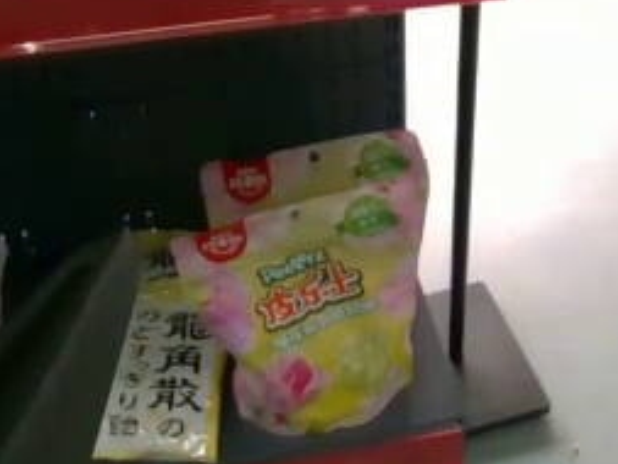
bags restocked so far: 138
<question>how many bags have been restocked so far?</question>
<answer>138 bags</answer>
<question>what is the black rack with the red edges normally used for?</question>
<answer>holding and displaying goods</answer>
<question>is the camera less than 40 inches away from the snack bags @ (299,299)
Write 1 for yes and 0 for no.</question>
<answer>1</answer>
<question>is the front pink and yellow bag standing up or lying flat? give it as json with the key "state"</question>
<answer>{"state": "standing up"}</answer>
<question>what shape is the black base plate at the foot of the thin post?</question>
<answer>flat and rectangular</answer>
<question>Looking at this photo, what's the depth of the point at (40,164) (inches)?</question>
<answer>31</answer>
